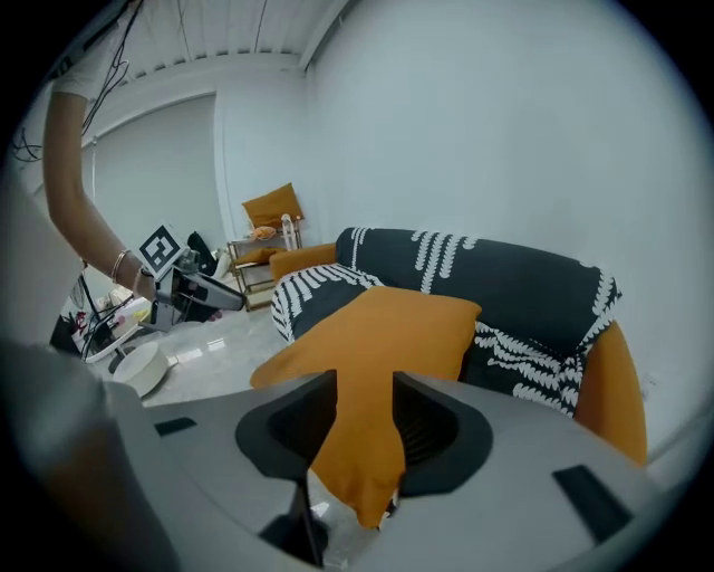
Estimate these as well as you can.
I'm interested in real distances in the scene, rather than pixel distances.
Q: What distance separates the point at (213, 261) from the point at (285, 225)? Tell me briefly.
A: approx 96.5 centimetres
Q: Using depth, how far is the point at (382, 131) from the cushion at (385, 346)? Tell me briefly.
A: Best guess: 116.1 centimetres.
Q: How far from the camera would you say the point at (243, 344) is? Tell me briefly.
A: Estimated at 116.3 centimetres.
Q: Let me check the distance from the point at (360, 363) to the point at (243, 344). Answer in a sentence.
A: It's about 131.5 centimetres.
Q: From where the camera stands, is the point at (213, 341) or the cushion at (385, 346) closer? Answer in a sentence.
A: The nearer one is the cushion at (385, 346).
